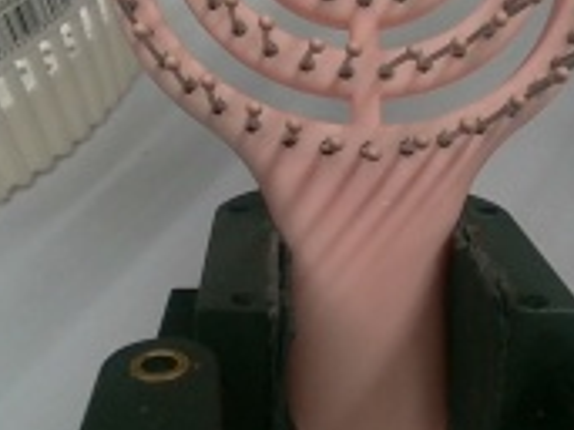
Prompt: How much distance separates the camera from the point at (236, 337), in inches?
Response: 3.0 inches

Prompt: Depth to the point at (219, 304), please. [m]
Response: 0.076 metres

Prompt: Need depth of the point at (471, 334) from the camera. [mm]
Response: 83 millimetres

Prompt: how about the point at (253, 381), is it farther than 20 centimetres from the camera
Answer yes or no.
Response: No

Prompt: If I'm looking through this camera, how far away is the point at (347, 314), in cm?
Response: 8.7 centimetres

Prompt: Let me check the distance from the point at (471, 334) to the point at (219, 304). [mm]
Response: 29 millimetres

